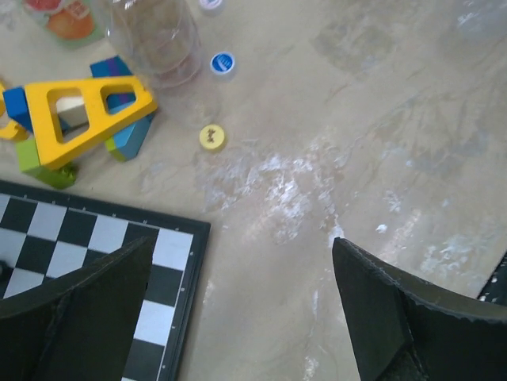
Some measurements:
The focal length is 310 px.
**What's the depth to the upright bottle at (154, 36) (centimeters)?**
21.0 centimeters.

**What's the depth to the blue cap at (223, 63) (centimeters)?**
35.8 centimeters.

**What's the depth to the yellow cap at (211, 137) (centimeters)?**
34.3 centimeters.

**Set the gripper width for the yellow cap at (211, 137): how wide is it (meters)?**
0.030 meters.

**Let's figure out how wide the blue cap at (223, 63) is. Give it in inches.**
1.1 inches.

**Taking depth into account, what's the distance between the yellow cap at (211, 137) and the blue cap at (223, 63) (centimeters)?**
9.2 centimeters.

